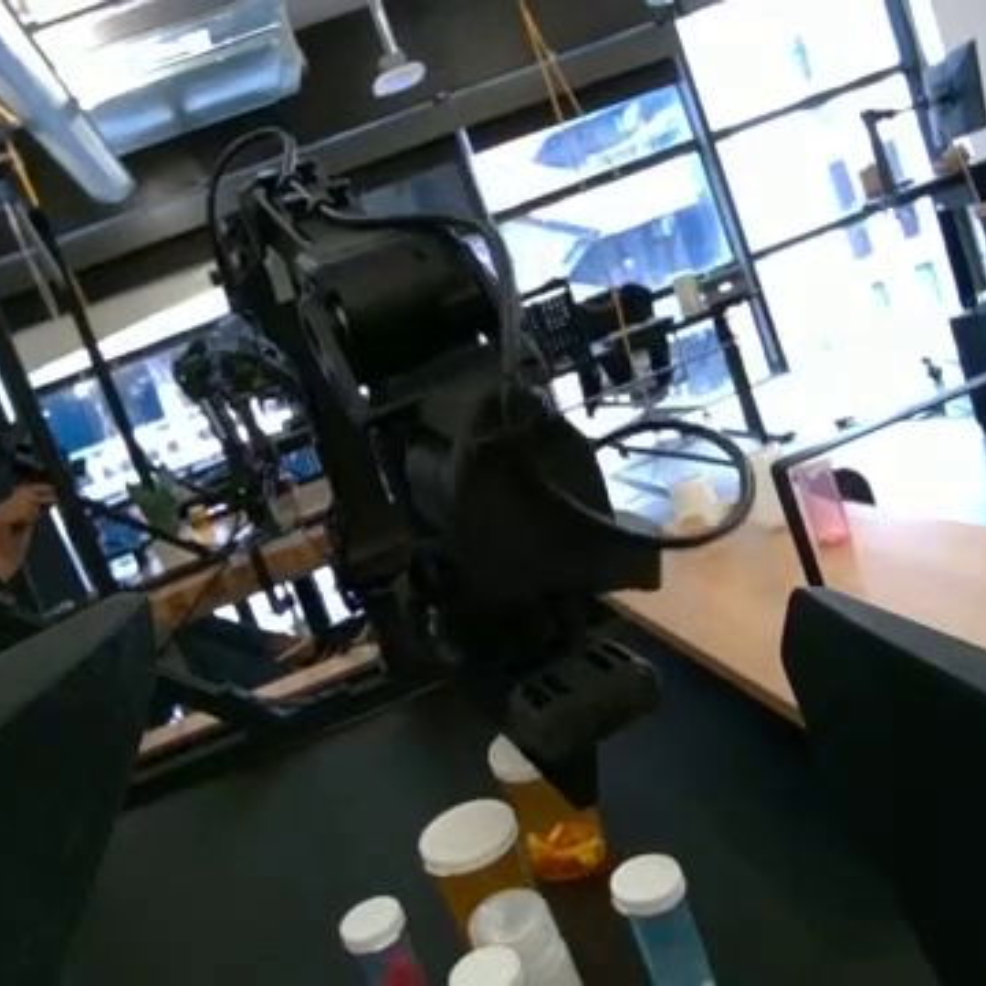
To point straight at the white cap @ [469, 839], the robot's hand shifts in its camera picture down.
